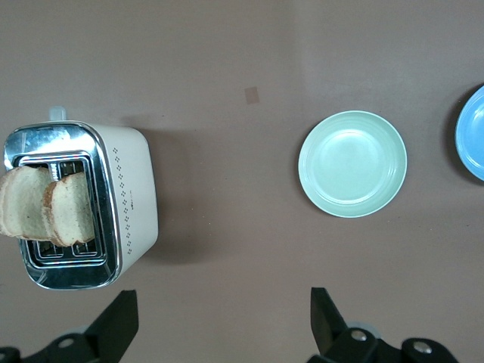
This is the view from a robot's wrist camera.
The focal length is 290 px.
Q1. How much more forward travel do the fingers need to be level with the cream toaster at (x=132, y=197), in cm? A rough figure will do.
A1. 31 cm

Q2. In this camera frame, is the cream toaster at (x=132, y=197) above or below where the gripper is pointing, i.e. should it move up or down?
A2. up

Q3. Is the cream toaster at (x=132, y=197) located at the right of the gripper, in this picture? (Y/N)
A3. N

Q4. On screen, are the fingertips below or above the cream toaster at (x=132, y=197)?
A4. below

